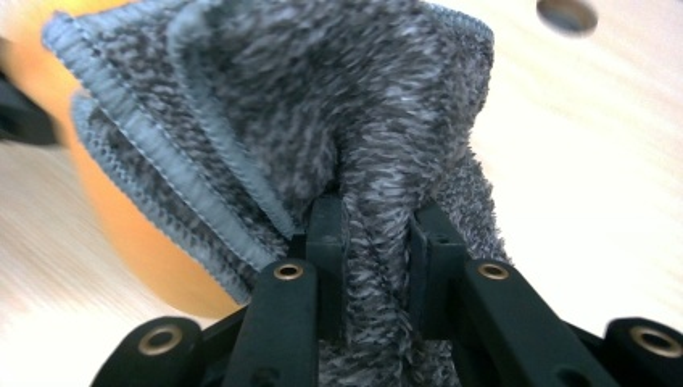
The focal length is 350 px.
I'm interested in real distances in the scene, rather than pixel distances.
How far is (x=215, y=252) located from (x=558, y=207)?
205mm

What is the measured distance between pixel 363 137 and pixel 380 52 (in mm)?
21

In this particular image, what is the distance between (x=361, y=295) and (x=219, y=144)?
4.8 centimetres

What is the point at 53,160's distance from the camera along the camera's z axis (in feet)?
0.669

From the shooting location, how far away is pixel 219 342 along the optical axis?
0.065 meters

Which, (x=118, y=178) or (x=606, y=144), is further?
(x=606, y=144)

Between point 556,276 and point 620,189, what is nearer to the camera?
point 556,276

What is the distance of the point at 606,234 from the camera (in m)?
0.205

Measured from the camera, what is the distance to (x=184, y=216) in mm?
81

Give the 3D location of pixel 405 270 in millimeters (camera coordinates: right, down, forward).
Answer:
(16, 19, 87)

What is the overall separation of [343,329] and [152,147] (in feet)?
0.191

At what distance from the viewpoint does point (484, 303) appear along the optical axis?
0.061 m

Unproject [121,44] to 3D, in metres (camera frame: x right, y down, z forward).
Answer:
(-0.043, -0.029, 0.069)

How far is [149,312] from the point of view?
0.174 metres

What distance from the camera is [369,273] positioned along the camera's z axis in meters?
0.085

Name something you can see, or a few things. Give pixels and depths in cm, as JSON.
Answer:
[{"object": "grey cloth", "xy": [322, 104], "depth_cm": 8.5}]

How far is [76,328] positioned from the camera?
169 mm

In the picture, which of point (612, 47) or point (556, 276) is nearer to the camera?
point (556, 276)
